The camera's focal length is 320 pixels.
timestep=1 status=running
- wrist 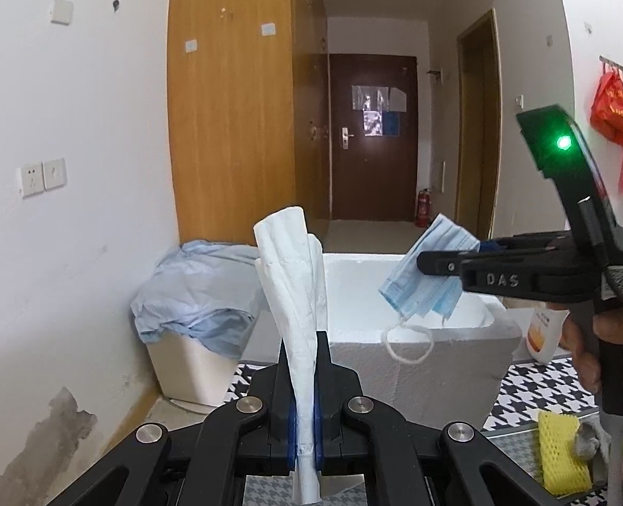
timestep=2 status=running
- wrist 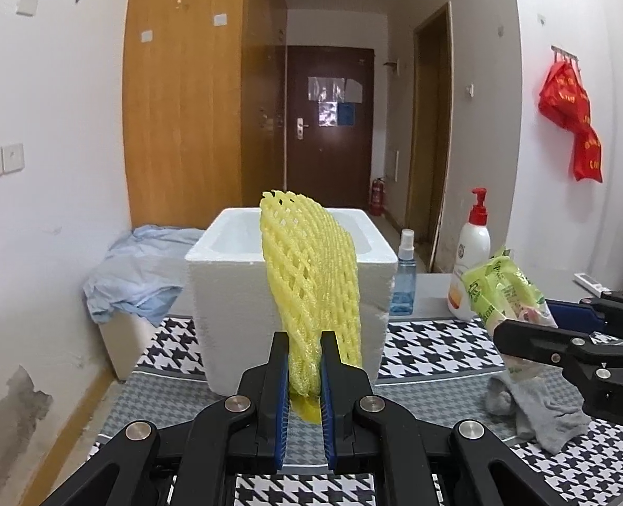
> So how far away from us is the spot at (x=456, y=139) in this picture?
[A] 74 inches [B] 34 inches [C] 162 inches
A
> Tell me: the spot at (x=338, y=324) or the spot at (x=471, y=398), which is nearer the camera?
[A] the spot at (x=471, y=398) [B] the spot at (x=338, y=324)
B
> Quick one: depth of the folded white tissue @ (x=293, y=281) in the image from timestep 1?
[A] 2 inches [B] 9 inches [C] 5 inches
C
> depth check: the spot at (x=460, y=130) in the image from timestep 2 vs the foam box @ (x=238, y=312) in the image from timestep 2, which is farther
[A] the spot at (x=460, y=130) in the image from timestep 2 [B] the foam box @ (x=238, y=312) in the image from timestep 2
A
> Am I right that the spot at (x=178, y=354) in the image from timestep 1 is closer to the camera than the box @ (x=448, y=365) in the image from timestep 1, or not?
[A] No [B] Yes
A
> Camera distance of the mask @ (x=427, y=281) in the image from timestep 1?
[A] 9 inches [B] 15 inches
A
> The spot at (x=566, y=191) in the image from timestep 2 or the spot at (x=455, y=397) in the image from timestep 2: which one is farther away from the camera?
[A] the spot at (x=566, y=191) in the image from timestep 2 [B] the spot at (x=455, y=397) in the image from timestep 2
A
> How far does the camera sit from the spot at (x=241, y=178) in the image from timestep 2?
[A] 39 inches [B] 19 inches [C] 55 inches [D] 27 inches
C
